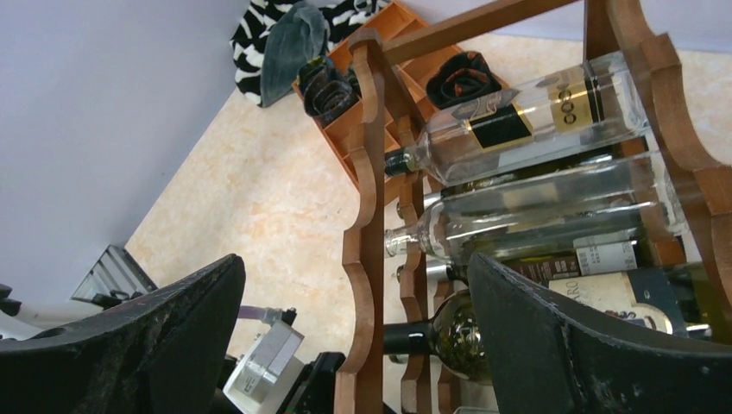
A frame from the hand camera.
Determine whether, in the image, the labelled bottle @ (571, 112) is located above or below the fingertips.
Above.

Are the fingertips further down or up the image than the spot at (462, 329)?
Up.

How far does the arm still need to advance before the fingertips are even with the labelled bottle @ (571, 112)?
About 18.0 cm.

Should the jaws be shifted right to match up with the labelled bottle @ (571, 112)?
Yes.

